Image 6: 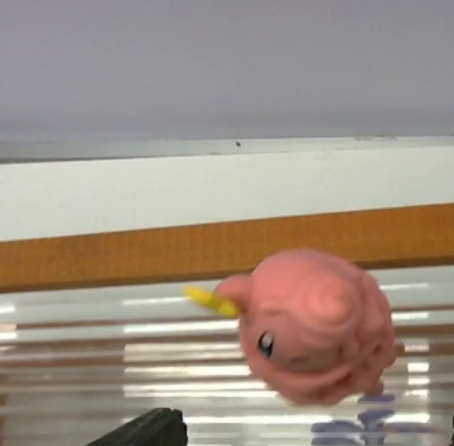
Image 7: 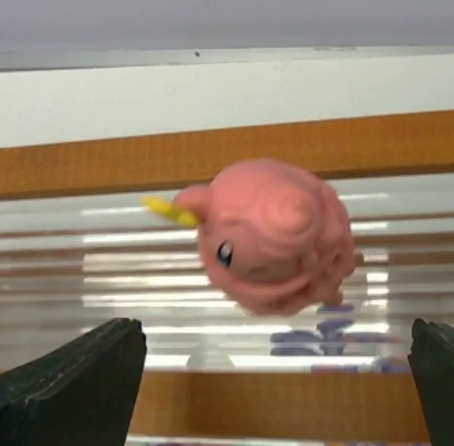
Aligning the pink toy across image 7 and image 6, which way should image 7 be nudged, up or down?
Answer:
down
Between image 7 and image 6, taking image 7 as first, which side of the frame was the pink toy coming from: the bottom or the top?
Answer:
the top
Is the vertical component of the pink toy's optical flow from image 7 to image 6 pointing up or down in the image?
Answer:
down
